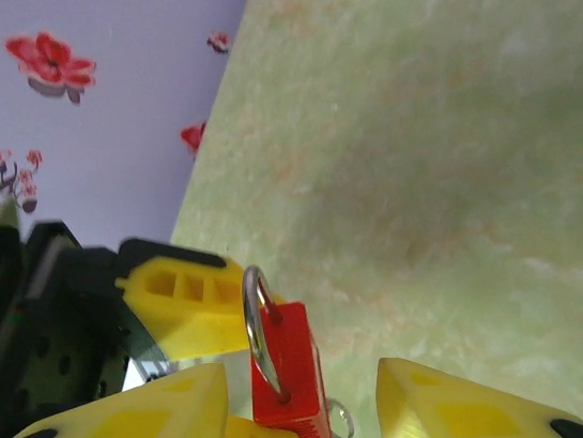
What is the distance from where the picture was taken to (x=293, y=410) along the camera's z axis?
0.409 ft

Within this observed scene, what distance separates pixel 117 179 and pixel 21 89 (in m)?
0.184

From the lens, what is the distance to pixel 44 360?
0.134 m

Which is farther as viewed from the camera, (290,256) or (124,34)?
(124,34)

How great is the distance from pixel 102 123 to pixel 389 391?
0.693m

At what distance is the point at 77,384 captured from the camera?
0.497 ft

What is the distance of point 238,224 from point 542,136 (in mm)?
341

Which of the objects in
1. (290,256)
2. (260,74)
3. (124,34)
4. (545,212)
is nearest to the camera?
(545,212)

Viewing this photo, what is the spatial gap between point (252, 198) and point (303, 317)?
14.03 inches

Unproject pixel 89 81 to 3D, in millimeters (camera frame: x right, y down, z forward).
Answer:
(-315, -213, 644)

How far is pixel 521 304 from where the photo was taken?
0.232 m

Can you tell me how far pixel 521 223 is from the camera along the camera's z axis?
243 millimetres

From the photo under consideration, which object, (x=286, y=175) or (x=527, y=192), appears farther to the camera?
(x=286, y=175)

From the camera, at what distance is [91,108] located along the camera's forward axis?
0.653 metres

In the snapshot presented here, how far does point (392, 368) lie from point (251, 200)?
41.8cm

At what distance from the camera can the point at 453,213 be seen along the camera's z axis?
0.280 metres

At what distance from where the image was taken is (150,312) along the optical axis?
0.146 m

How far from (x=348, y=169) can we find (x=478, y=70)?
13.1 cm

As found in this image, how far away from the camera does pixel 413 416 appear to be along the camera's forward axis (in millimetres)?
66

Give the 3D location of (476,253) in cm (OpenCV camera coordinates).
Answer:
(11.6, 2.1, 26.0)

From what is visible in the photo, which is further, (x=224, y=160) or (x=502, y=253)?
(x=224, y=160)

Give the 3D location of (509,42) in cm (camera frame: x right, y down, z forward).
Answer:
(14.8, -12.0, 27.8)

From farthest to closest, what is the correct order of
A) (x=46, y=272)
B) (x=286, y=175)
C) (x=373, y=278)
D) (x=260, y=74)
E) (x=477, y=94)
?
(x=260, y=74), (x=286, y=175), (x=373, y=278), (x=477, y=94), (x=46, y=272)
